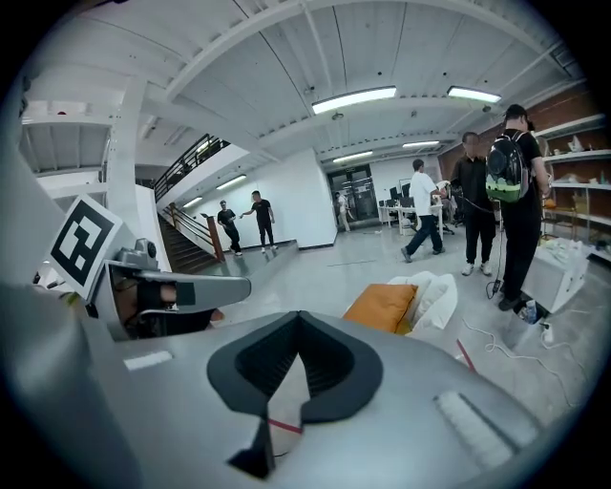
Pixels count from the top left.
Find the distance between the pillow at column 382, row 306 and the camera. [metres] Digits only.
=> 0.77
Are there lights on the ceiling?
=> Yes, there are several long lights on the ceiling.
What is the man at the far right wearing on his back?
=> A backpack
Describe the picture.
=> A fisheye view from a gripper shows a large white indoor space with several people standing and walking, a staircase on the left, shelves on the right and an orange cushion in front.
